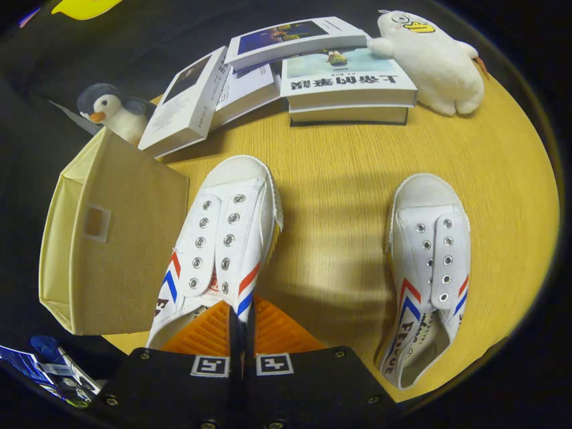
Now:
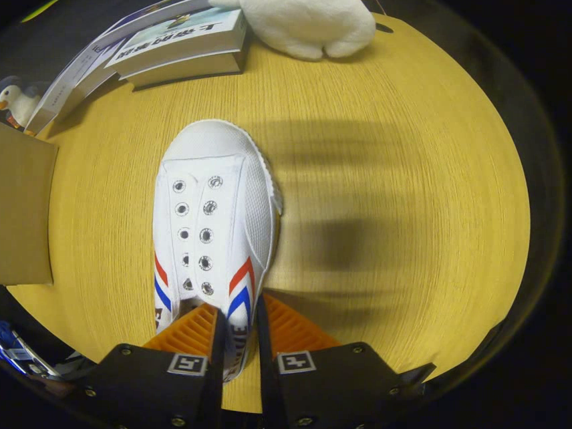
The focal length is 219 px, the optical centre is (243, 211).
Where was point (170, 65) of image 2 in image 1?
[350, 109]
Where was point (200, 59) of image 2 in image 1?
[380, 109]
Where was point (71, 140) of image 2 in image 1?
[208, 170]
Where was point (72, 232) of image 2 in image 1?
hidden
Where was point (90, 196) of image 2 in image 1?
hidden
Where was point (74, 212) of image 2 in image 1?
hidden
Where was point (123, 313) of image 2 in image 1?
hidden
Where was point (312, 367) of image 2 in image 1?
on the gripper
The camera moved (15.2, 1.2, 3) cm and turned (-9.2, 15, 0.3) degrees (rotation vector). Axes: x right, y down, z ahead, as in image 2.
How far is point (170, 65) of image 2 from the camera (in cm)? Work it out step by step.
In image 1: (350, 109)
Lens distortion: too large to triangulate
Depth: about 18.3 cm
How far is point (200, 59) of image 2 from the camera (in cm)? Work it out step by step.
In image 1: (380, 109)
Lens distortion: too large to triangulate
Depth: about 17.5 cm
